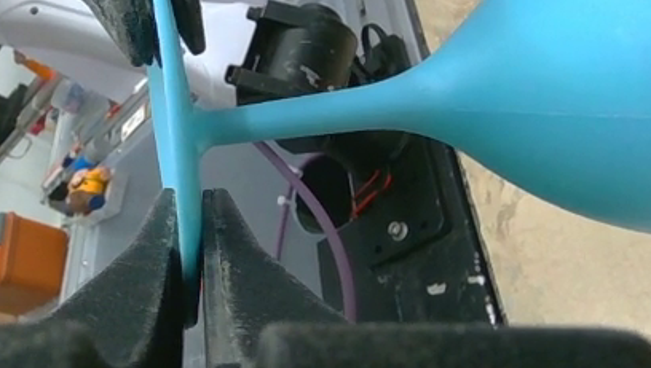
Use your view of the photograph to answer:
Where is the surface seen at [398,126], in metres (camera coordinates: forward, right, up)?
(0.145, 0.014, 0.012)

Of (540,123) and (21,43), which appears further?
(21,43)

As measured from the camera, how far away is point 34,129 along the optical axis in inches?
60.80

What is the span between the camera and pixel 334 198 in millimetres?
571

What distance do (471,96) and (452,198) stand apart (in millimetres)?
354

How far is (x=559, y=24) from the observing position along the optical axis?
0.439 ft

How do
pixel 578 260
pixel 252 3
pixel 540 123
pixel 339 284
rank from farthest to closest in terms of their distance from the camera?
pixel 252 3 → pixel 339 284 → pixel 578 260 → pixel 540 123

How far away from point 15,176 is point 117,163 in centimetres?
214.0

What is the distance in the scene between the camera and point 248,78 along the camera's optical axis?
43.9 centimetres

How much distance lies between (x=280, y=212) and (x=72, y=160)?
0.68m

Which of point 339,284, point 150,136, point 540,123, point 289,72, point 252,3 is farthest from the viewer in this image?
point 150,136

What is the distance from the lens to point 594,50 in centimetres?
13.1

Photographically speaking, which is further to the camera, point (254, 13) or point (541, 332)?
point (254, 13)

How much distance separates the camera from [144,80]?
3.497 feet

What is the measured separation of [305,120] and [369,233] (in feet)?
1.29

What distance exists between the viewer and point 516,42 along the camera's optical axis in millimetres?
137

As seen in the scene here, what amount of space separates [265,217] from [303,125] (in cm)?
49.3

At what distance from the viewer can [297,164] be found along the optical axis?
0.62 metres

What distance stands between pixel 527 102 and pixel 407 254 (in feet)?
1.20

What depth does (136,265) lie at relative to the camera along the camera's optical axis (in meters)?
0.10

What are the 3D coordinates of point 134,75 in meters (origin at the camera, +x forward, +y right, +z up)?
(1.061, -0.303, 0.172)

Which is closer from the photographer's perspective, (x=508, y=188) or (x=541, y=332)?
(x=541, y=332)

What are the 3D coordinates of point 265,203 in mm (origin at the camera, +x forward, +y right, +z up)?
(635, -56, -17)
